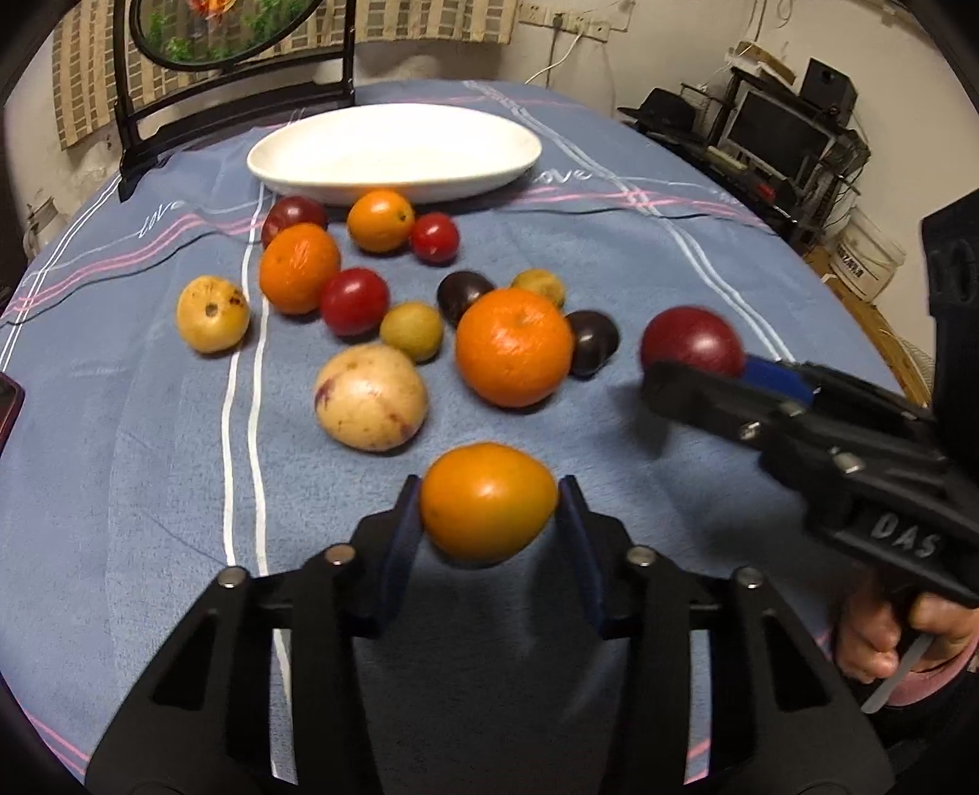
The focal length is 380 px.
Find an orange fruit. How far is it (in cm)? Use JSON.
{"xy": [488, 502], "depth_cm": 9.7}
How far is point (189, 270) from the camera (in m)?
0.177
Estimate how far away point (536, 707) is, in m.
0.084
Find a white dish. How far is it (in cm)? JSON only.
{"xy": [392, 184], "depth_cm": 19.2}
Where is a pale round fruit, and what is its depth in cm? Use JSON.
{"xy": [371, 396], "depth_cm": 11.6}
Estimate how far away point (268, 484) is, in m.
0.118
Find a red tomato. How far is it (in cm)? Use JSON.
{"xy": [355, 301], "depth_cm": 15.1}
